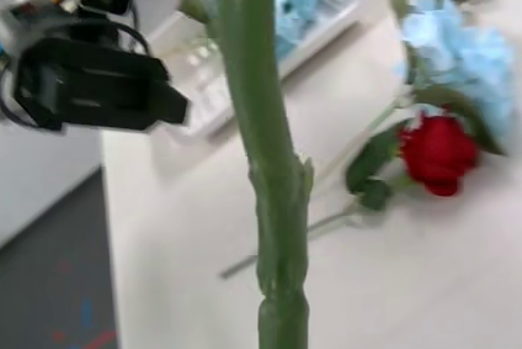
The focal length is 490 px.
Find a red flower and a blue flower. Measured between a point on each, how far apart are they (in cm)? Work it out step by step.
Red flower: pixel (440, 153), depth ~ 43.3 cm
Blue flower: pixel (484, 68), depth ~ 42.0 cm
Offset in the image plane ~ 8.1 cm
Depth offset = 43.3 - 42.0 = 1.3 cm
Distance = sqrt(offset in the image plane**2 + depth offset**2) = sqrt(8.1**2 + 1.3**2) = 8.2 cm
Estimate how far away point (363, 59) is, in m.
0.679
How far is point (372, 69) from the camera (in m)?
0.654
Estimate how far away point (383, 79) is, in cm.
62.8
